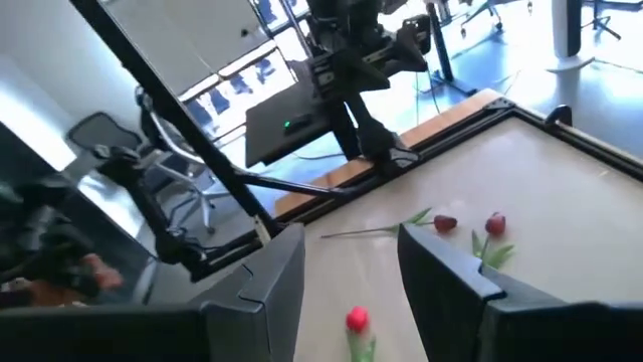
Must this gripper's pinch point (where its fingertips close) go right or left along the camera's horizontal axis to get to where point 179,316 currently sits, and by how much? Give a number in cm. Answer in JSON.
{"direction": "left", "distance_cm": 2.7}

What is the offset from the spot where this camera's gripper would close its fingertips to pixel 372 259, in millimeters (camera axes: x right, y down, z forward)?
(87, 155, 612)

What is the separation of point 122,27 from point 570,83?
2609mm

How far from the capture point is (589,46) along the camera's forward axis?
94.72 inches

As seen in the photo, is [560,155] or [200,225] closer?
[560,155]

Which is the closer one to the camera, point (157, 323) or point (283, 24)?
point (157, 323)

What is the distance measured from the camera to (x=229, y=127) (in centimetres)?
361.2

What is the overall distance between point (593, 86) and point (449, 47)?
5.359ft

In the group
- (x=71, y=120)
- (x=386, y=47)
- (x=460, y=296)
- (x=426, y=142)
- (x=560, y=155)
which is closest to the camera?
(x=460, y=296)

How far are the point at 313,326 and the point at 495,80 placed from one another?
264.0 cm

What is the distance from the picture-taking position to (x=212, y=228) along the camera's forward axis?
9.209 feet

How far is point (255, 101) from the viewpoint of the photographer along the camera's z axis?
3.520m

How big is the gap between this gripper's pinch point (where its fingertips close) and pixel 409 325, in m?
0.542

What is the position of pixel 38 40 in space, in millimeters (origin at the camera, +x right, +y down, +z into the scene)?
(-2561, -1242, 2850)

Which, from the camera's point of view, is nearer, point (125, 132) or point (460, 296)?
point (460, 296)

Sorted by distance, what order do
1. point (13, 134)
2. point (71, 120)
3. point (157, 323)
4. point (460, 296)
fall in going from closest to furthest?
point (157, 323) < point (460, 296) < point (13, 134) < point (71, 120)

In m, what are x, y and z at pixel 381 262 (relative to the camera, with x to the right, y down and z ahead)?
(0.115, 0.176, 0.704)

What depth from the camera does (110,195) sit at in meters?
3.178

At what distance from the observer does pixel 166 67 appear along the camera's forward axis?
120.09 inches

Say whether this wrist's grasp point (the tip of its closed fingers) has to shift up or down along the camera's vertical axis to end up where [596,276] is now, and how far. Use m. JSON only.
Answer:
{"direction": "down", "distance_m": 0.130}

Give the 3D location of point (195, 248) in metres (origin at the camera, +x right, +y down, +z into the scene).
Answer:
(-0.372, 0.189, 0.910)

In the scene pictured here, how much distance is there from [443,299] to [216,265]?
3.155ft

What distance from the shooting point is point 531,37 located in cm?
286.6

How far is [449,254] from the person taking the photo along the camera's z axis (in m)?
0.079

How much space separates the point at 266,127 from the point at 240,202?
64.2cm

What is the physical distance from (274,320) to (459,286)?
3.8cm

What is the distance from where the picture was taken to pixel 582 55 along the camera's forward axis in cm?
235.2
